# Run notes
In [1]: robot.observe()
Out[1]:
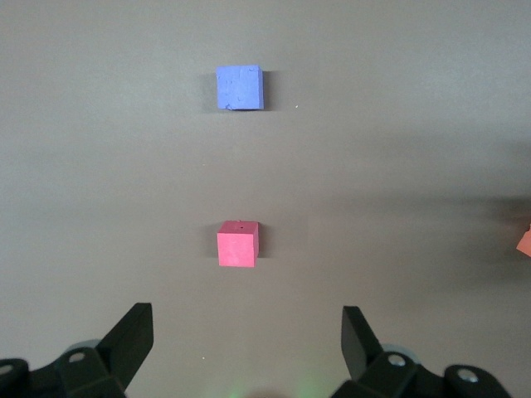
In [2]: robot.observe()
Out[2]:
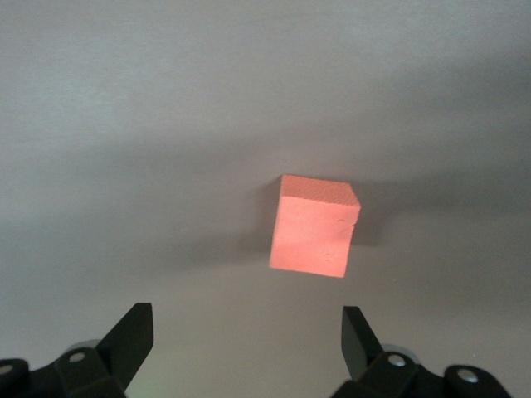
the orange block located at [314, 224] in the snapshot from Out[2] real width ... 5.7 cm.
